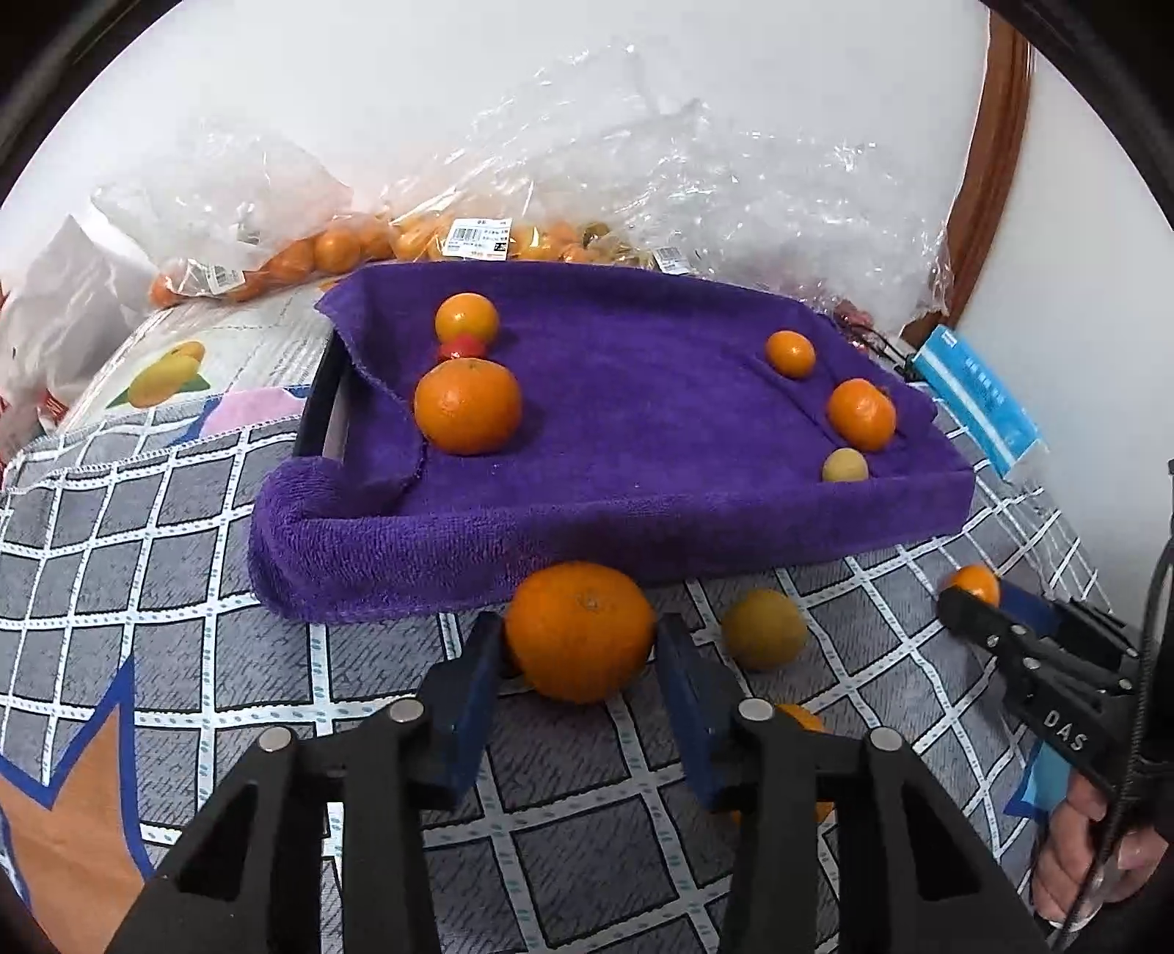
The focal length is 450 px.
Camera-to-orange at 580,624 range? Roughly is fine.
11 centimeters
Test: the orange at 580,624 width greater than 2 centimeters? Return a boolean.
true
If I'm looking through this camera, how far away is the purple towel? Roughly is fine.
19 centimeters
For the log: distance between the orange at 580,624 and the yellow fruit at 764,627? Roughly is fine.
6 centimeters
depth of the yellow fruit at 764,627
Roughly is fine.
13 centimeters
